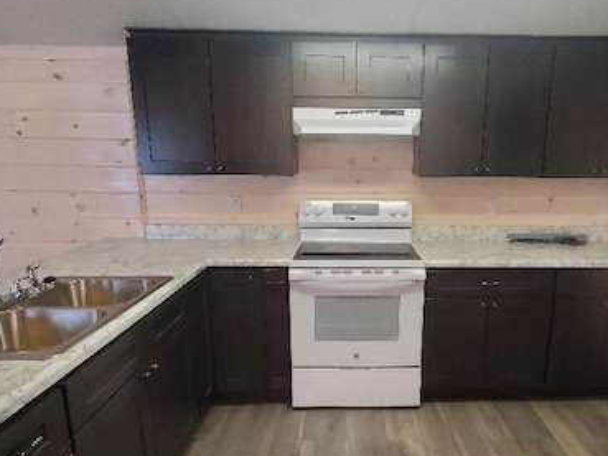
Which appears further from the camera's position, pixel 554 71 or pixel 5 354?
pixel 554 71

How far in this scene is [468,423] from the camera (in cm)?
218

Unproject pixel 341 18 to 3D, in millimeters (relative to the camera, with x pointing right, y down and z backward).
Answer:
(231, -1134, -2161)

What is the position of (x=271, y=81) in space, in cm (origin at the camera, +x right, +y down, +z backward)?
(-17, -88, -245)

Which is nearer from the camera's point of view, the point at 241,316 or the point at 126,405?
the point at 126,405

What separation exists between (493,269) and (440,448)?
3.45 ft

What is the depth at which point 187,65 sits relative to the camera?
98.6 inches

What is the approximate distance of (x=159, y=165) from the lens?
264 centimetres

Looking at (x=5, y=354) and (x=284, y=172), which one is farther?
(x=284, y=172)

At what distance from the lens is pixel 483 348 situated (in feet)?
7.52

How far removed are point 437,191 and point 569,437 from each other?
1.70 meters

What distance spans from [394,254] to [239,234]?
1126 millimetres

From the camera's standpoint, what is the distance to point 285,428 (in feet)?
7.50

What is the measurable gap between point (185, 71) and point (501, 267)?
87.9 inches

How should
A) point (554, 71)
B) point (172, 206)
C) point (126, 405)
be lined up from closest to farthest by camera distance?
point (126, 405) < point (554, 71) < point (172, 206)

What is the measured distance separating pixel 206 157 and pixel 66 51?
45.9 inches

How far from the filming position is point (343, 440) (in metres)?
2.15

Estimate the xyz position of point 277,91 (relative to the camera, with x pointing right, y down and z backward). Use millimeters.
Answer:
(-128, -824, -2454)

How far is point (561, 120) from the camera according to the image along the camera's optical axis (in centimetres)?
229

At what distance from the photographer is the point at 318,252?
249cm

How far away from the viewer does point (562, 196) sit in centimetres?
261

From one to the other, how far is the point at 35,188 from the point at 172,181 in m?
0.90

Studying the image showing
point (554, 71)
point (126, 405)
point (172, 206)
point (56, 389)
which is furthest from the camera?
point (172, 206)
